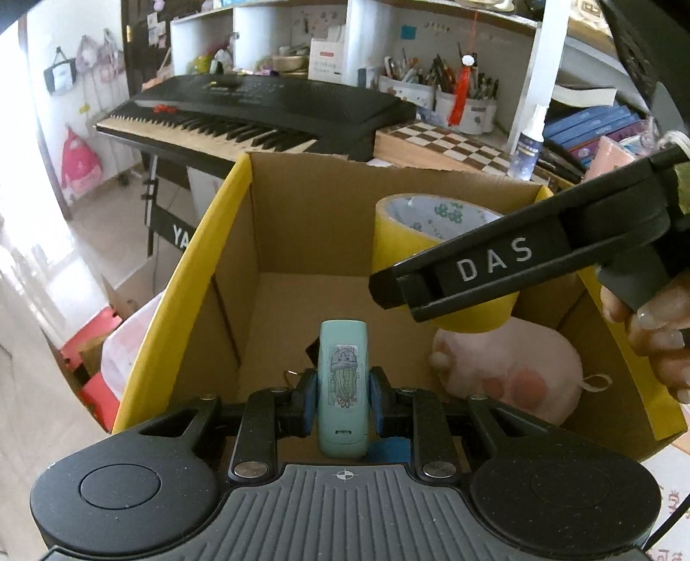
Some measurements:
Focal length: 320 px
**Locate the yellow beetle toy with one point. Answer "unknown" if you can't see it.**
unknown

**Locate the tape roll and estimate the distance from the camera (mm). Answer "unknown" if you can't see it.**
(414, 233), 139 mm

**Of the point at (596, 285) and the point at (222, 435), which sits deeper in the scene?**
the point at (596, 285)

**Give the depth of the point at (153, 336) relative to the camera.**
100 mm

**Quick one: depth of the open cardboard box at (203, 242)? Answer "unknown" if you can't see it.**
140 mm

**Locate the pink plush toy with one point. Answer "unknown" if you can't see it.**
(513, 367)

**Give a pixel on a black keyboard, and its distance along the optical axis in mm. Answer "unknown" if you can't see it.**
(259, 112), 542 mm

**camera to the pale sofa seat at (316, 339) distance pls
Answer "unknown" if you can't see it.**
unknown

